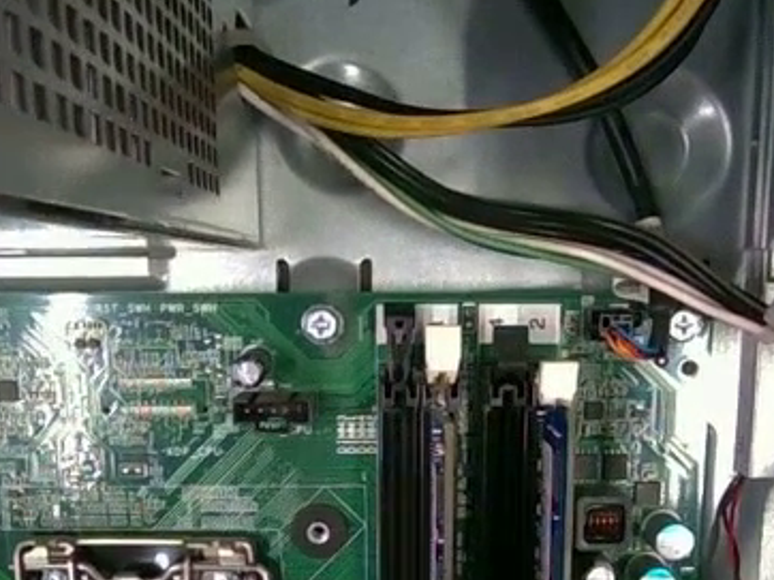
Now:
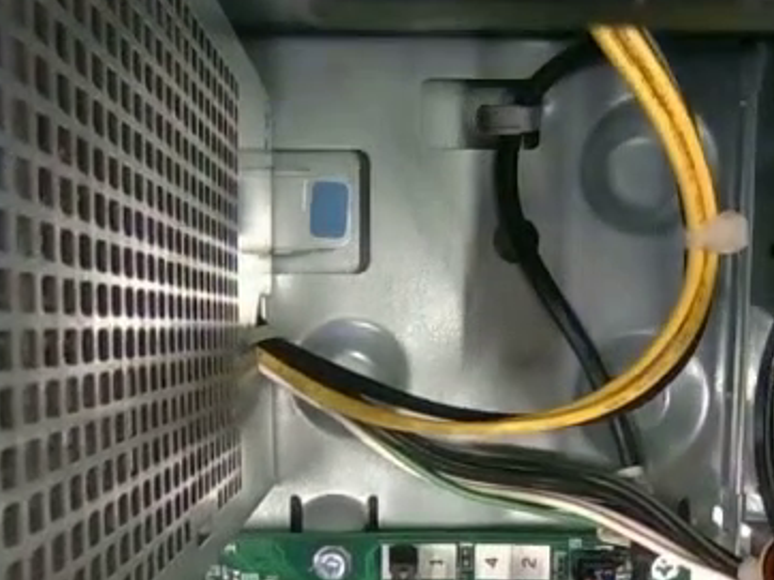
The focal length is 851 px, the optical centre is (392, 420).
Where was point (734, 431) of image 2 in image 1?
[760, 184]
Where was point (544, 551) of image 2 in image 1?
[554, 310]
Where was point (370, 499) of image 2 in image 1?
[364, 263]
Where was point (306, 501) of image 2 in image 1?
[294, 264]
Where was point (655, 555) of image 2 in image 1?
[674, 305]
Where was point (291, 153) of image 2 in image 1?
out of view
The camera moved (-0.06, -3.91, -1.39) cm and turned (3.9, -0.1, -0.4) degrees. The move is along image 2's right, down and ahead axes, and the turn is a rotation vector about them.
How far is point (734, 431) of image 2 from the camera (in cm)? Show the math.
Same point in image 1: (760, 184)
Lens distortion: small
Without the rotation = (760, 184) rotated by (-3.9, 0.1, 0.4) degrees = (757, 248)
Shift in y = 248 - 431 = -183 px
Pixels from centre = 248 - 420 = -172 px
Depth = (focal length × move down - pixels from centre × move ahead) / shift = (851 × (-3.91) - (-172) × (-1.39)) / (-183) = (-3327.41 - 239.08) / (-183) = -3566.49 / (-183) = 19.5 cm
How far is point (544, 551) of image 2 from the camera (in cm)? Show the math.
Same point in image 1: (554, 310)
Lens distortion: small
Without the rotation = (554, 310) rotated by (-3.9, 0.1, 0.4) degrees = (555, 370)
Shift in y = 370 - 551 = -181 px
Pixels from centre = 370 - 420 = -50 px
Depth = (focal length × move down - pixels from centre × move ahead) / shift = (851 × (-3.91) - (-50) × (-1.39)) / (-181) = (-3327.41 - 69.5) / (-181) = -3396.91 / (-181) = 18.8 cm
